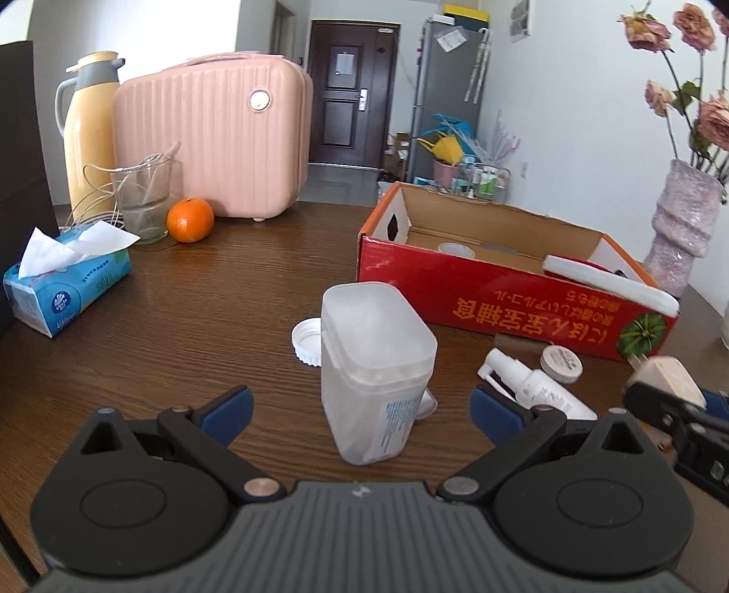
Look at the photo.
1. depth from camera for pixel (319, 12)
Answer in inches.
about 126.6in
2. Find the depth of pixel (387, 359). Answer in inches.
about 5.4in
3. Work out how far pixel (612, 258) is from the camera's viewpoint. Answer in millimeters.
about 375mm
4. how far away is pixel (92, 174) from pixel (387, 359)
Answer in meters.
about 0.593m
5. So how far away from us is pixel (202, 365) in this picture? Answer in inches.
about 9.0in
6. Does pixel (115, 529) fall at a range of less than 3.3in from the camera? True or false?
true
